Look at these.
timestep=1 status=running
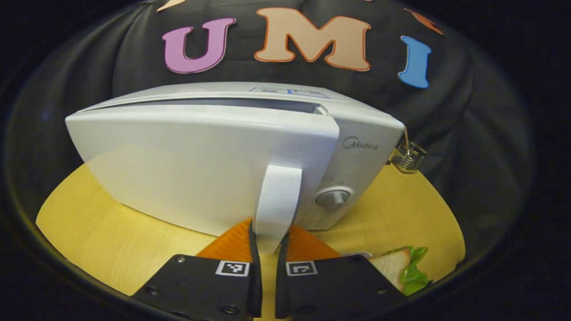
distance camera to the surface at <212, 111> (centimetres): 9.8
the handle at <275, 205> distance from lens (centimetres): 10.0
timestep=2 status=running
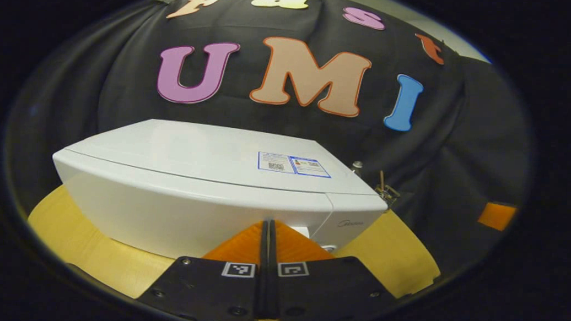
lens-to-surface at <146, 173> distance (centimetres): 11.8
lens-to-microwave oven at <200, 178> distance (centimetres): 14.0
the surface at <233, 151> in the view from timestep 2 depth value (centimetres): 22.3
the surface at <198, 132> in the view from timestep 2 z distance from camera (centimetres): 26.9
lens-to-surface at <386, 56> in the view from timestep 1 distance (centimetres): 42.1
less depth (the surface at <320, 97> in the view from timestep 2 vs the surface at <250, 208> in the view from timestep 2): surface at <250, 208> in the view from timestep 2
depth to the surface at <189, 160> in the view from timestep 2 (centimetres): 16.5
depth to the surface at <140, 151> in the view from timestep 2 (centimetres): 14.9
